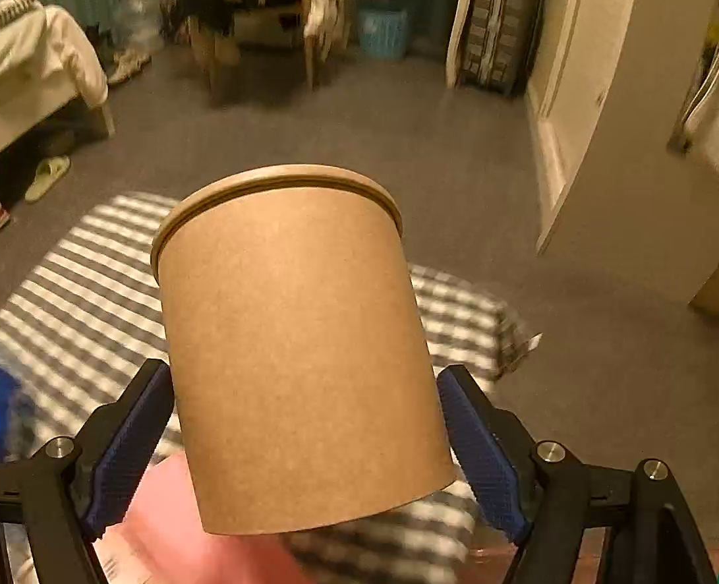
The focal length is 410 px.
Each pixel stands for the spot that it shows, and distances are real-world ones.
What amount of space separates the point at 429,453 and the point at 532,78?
6.952ft

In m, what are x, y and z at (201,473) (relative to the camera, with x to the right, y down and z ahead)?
(-0.036, 0.044, 0.085)

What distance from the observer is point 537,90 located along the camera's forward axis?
61.48 inches

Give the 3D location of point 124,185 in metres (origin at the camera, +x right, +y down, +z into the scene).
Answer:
(-0.759, -0.339, 1.128)

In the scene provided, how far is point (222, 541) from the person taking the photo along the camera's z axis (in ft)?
0.469

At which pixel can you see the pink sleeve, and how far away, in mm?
(215,561), 136 mm

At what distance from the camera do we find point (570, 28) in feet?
3.674

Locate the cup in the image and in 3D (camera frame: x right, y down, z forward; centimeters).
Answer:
(300, 343), at (-1.2, 1.1, 8.6)

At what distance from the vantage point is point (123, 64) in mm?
1692

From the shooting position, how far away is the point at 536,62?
162.6 cm

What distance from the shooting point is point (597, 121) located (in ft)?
2.478

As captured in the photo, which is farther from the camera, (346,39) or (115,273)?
(346,39)

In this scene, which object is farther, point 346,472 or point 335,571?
point 335,571

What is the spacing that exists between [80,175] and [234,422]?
1.490 metres

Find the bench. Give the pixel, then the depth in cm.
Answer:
(76, 291), 27.7 cm

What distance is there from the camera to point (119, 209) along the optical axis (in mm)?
343

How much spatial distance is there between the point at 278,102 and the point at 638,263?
1474 millimetres

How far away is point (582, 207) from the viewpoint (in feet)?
3.072

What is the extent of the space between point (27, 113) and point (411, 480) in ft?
4.831
